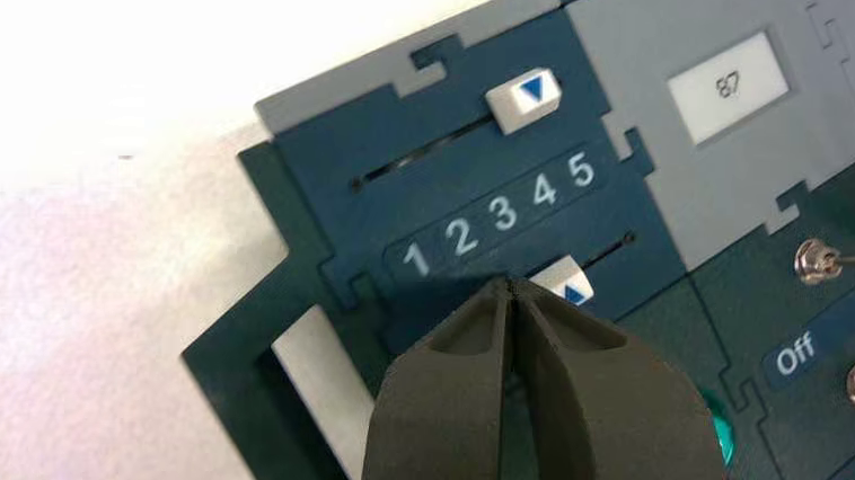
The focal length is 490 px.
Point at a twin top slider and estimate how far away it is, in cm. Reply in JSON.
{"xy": [525, 100], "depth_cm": 13.8}
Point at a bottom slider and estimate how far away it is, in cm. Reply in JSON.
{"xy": [567, 278], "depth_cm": 14.9}
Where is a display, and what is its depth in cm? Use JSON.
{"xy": [730, 87], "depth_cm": 17.5}
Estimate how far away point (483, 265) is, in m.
0.149
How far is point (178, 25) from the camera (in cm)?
20.6
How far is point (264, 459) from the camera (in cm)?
13.3
